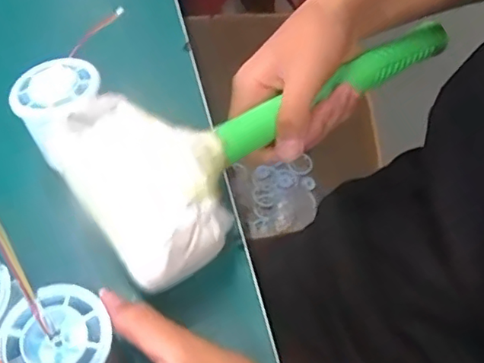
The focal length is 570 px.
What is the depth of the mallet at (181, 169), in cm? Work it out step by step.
Endpoints: (114, 250), (439, 24)
Physical size ~ 27.1 cm
Size in the image = sqrt((439 - 114)**2 + (250 - 24)**2) = 396 px
Distance from the camera = focal length * physical size / size in the image = 570 * 27.1 / 396 = 39.0 cm
